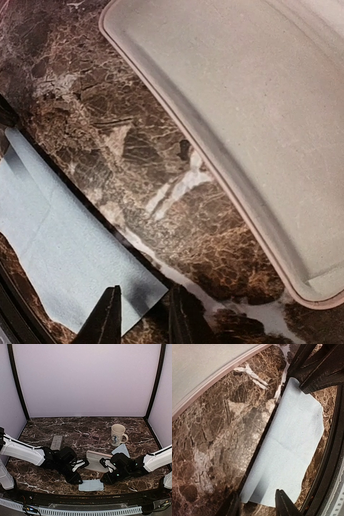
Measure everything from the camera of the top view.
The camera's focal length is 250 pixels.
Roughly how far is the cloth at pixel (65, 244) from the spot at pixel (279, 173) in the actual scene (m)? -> approx 0.107 m
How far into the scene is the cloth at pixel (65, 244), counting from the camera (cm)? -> Approximately 11.8 cm.
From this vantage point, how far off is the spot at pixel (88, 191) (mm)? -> Roughly 115 mm.
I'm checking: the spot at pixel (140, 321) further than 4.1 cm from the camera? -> yes
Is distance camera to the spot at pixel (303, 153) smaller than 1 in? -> no
